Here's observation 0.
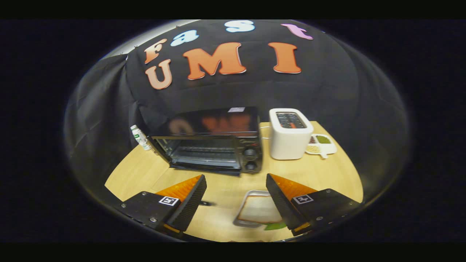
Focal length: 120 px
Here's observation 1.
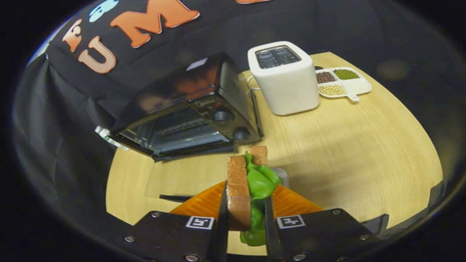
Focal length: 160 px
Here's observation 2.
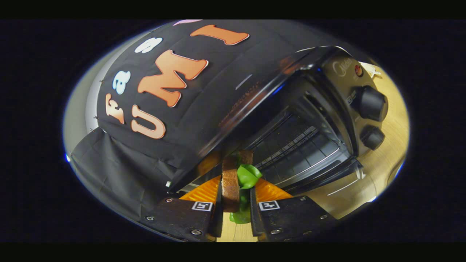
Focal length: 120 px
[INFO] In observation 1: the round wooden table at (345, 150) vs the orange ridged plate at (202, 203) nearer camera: orange ridged plate
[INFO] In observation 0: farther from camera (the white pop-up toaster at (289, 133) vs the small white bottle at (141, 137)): small white bottle
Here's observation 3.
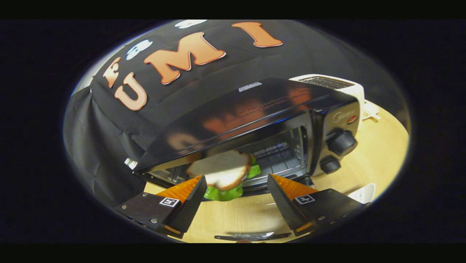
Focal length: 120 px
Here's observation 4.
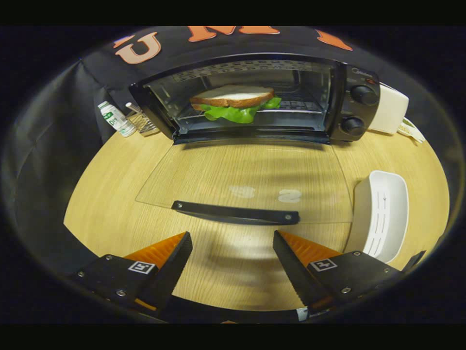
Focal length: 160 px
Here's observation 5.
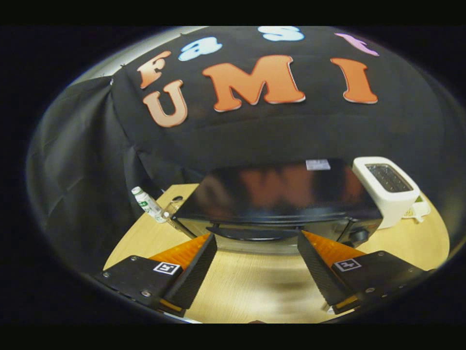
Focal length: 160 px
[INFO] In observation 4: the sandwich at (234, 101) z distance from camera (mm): 226
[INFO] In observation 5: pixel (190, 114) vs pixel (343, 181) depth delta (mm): 517
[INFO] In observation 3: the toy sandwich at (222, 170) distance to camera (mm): 220
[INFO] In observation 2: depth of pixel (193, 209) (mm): 62
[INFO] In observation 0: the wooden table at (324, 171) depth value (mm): 311
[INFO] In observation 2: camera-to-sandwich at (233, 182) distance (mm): 107
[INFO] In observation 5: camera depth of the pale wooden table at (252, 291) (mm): 264
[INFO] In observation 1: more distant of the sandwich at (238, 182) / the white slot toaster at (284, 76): white slot toaster
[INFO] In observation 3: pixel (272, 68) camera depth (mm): 519
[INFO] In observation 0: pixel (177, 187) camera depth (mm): 97
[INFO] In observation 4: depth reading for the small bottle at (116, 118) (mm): 436
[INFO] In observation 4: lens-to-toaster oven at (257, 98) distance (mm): 220
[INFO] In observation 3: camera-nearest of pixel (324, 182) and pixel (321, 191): pixel (321, 191)
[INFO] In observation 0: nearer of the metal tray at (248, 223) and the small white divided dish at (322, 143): metal tray
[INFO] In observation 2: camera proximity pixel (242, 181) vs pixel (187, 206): pixel (187, 206)
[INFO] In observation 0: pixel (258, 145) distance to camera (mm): 273
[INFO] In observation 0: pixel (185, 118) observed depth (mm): 445
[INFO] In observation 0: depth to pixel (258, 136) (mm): 267
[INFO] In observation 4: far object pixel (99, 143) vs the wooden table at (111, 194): pixel (99, 143)
